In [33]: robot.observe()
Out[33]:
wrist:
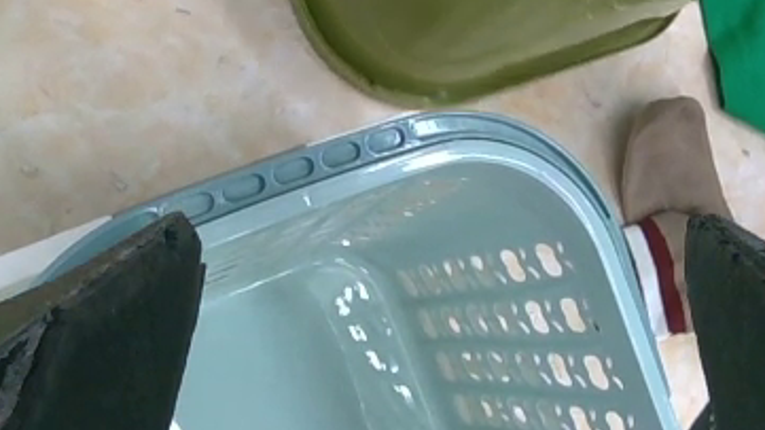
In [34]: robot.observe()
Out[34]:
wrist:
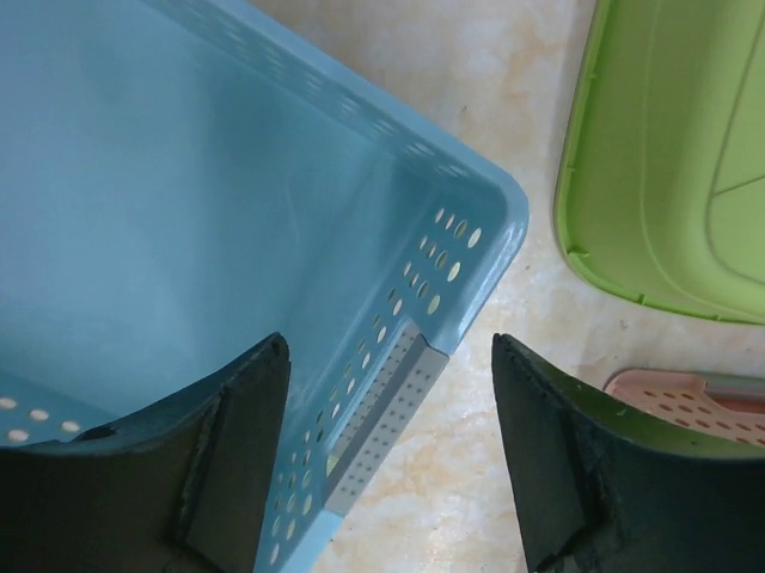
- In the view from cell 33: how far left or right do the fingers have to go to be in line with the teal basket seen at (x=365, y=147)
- left: 23 mm
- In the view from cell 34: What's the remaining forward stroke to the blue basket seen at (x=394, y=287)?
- ~66 mm
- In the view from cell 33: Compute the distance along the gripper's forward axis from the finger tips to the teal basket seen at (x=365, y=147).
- ~72 mm
